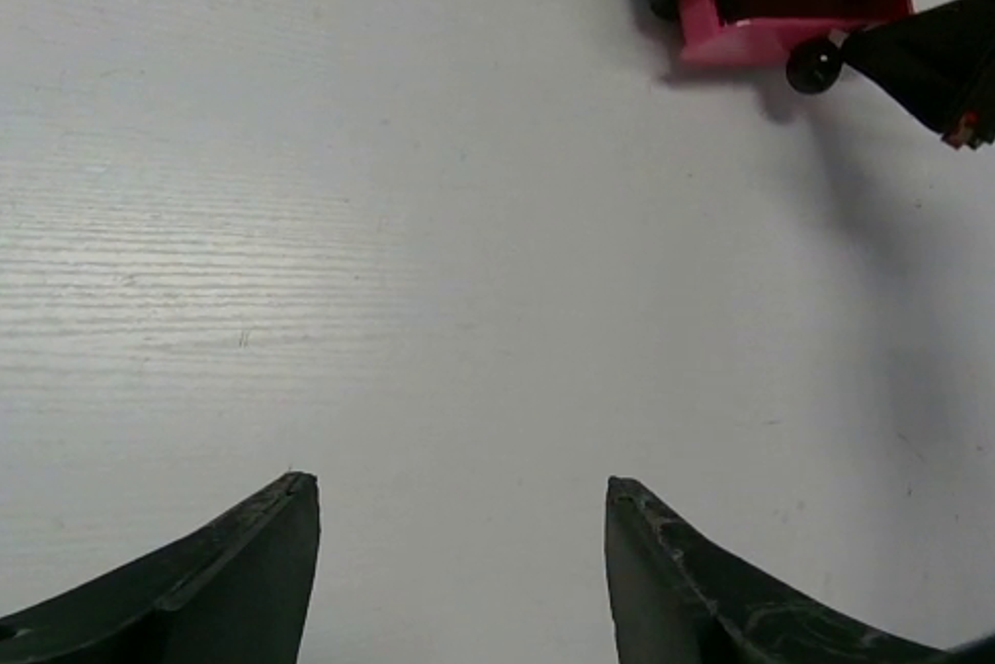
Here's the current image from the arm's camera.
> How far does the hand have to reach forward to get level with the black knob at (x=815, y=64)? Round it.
35 cm
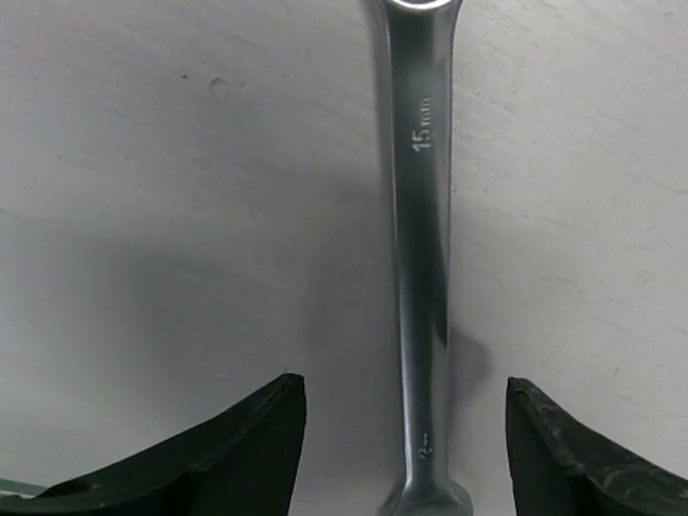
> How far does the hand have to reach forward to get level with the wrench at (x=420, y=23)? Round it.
4 cm
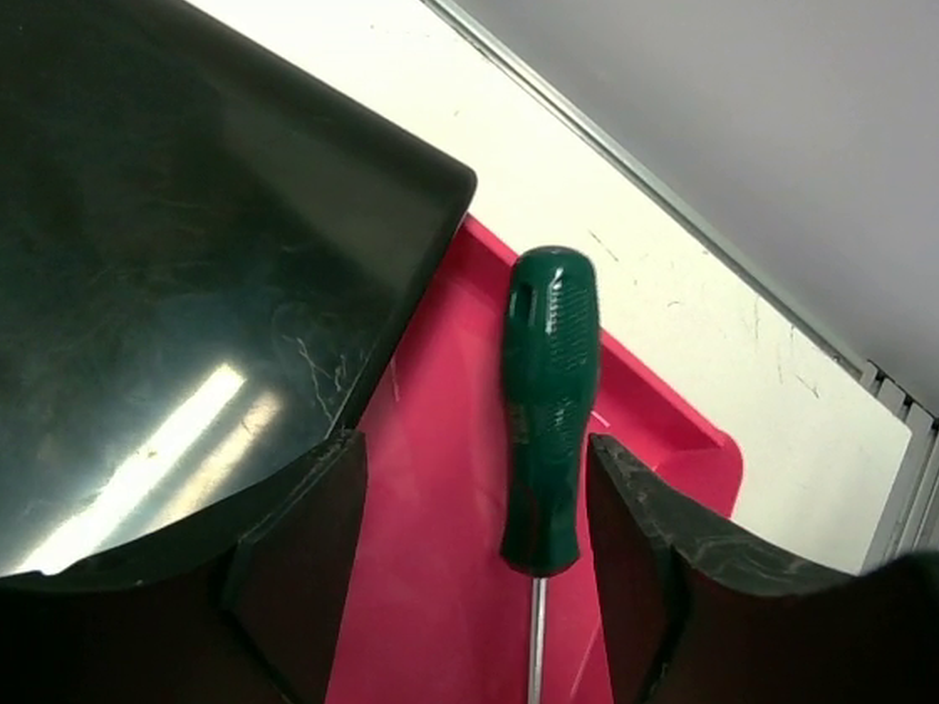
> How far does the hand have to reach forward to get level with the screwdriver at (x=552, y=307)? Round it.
5 cm
